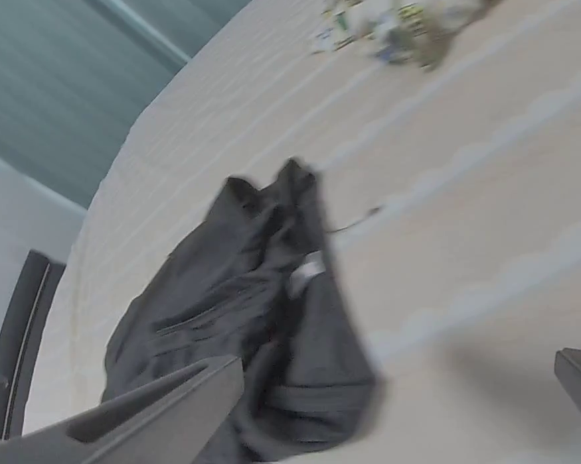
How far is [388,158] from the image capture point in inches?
8.80

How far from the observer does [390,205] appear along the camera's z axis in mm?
205

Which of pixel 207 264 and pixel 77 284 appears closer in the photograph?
pixel 207 264

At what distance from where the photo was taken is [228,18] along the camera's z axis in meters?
1.47

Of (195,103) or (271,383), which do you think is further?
(195,103)

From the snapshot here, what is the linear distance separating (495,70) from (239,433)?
11.02 inches

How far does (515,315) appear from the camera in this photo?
12.4 cm

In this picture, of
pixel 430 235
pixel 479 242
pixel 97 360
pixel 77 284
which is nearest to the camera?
pixel 479 242

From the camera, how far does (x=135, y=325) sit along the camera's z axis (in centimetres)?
34.5

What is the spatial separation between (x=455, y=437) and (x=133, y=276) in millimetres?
497

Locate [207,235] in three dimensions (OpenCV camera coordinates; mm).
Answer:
(-70, 4, 296)

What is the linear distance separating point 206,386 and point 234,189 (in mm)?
207

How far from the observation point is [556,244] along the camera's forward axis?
12.0 cm

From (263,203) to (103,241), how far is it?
677 mm

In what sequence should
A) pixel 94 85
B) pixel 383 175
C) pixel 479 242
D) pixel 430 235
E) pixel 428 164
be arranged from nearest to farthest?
pixel 479 242
pixel 430 235
pixel 428 164
pixel 383 175
pixel 94 85

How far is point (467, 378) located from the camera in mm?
130

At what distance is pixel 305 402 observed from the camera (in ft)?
0.58

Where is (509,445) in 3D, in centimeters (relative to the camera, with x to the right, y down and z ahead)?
(7.8, 8.7, 10.6)

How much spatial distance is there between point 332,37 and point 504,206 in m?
0.30

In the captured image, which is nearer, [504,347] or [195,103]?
[504,347]

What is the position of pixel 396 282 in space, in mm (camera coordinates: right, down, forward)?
(56, 28, 180)

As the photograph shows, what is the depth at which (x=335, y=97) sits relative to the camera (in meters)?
0.31

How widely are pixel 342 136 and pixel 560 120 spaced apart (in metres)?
0.17
